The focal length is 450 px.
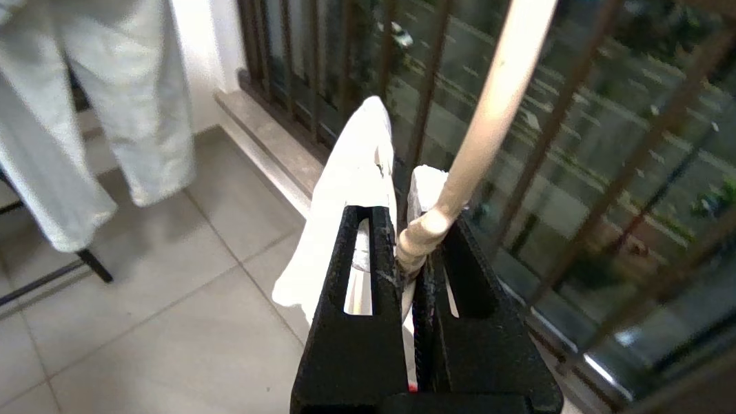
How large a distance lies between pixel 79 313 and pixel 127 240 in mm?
282

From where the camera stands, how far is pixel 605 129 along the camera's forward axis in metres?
0.645

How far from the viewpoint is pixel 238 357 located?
1302mm

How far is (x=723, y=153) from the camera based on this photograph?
539mm

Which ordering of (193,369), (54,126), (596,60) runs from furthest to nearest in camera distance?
(193,369)
(54,126)
(596,60)

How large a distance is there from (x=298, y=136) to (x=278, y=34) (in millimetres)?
314

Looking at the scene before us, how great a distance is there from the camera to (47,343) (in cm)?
135.4

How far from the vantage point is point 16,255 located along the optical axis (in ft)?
4.922

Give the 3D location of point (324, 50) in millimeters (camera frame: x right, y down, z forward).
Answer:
(-115, -407, 1140)

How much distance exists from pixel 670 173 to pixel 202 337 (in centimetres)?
125.1

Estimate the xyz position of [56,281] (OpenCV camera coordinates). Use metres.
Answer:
(-1.053, 0.251, 1.479)

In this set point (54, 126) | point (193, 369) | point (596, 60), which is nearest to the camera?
point (596, 60)

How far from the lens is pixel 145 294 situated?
1.438m

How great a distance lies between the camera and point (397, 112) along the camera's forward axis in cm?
102.9

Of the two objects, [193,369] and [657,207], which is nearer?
[657,207]

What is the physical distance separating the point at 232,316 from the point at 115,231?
59.4 cm

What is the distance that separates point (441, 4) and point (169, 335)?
1.199m

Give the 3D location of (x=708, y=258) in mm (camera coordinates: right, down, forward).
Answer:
(468, 71, 618)

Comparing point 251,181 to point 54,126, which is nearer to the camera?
point 54,126

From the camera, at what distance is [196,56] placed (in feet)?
4.825

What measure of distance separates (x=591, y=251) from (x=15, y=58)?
104.8cm

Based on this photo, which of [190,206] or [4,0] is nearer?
[4,0]

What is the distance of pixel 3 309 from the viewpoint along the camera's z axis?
1.428m
